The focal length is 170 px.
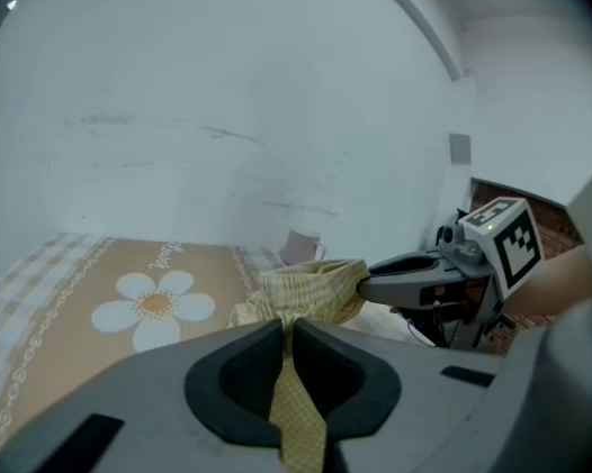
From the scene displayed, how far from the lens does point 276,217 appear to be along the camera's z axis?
483mm

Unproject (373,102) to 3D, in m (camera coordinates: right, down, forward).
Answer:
(0.282, -0.476, 0.493)

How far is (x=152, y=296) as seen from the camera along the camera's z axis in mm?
200

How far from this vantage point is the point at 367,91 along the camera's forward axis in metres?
0.466

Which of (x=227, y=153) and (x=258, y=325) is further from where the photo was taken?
(x=227, y=153)

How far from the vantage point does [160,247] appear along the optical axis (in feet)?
1.066

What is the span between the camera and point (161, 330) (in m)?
0.158

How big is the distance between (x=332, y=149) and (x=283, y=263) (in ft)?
1.222

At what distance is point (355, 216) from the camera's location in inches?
24.90

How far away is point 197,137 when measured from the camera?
1.044 feet

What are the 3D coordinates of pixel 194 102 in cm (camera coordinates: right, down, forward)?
(-22.2, -30.4, 28.4)

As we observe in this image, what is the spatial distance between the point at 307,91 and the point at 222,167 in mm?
318

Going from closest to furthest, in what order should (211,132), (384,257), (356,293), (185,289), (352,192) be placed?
(356,293), (185,289), (211,132), (352,192), (384,257)

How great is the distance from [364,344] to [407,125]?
0.903 m

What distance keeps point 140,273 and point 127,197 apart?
0.660 ft

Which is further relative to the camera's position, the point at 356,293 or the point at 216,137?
the point at 216,137

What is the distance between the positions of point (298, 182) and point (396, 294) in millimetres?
404

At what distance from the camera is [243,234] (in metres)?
0.453

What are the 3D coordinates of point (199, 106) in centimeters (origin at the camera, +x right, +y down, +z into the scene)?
(-21.1, -29.8, 29.3)

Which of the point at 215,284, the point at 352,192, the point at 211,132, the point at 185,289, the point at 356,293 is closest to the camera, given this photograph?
the point at 356,293

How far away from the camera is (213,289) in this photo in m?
0.265

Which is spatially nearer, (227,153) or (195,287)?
(195,287)

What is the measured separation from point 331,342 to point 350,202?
0.578 m
